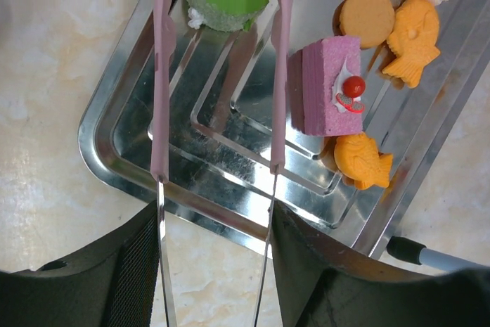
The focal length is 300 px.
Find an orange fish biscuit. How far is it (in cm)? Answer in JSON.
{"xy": [413, 36], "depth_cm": 22.9}
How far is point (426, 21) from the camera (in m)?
0.224
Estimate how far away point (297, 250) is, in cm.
9.8
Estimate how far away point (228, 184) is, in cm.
23.6
